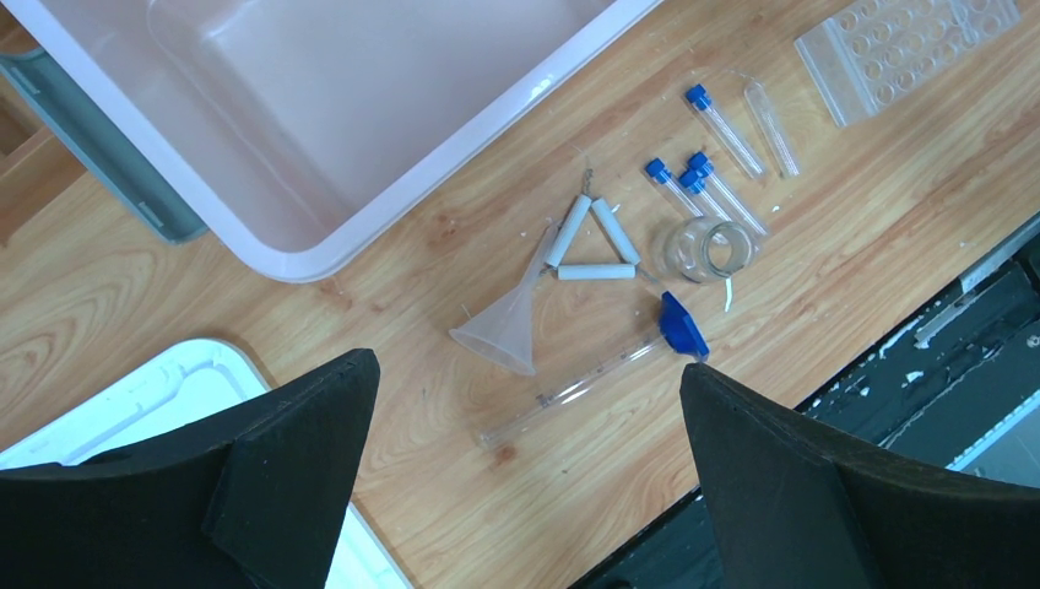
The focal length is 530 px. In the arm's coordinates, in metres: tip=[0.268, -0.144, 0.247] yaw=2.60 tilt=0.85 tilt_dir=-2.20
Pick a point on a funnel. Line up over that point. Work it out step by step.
Funnel: at (492, 334)
Going straight down, the gripper lands at: (498, 319)
Gap right in the image ≈ -0.005 m
Gap up in the image ≈ -0.010 m
Image right, in the arm's axes = (cos(yaw), sin(yaw)) = (cos(2.60), sin(2.60)) = (-0.857, 0.516)
Image up, in the arm's axes = (-sin(yaw), cos(yaw)) = (-0.516, -0.857)
Move = gap right · image right + gap up · image up = -0.005 · (-0.857, 0.516) + (-0.010) · (-0.516, -0.857) = (0.009, 0.006) m
Target = tip + move = (0.268, -0.144) + (0.009, 0.006) = (0.277, -0.138) m
Length of the move = √(0.009² + 0.006²) = 0.011 m
Lined up before moving (within 0.02 m)? 0.011 < 0.02, so yes
